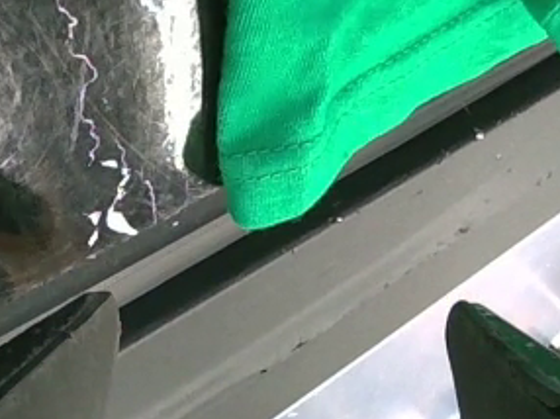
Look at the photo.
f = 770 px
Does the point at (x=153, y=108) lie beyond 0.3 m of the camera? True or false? false
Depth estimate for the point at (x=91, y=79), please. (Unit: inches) 5.0 in
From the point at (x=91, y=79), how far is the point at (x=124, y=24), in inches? 0.4 in
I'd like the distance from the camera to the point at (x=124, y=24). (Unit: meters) 0.122 m
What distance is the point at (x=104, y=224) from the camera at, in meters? 0.156 m
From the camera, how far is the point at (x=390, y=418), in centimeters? 48.8 cm
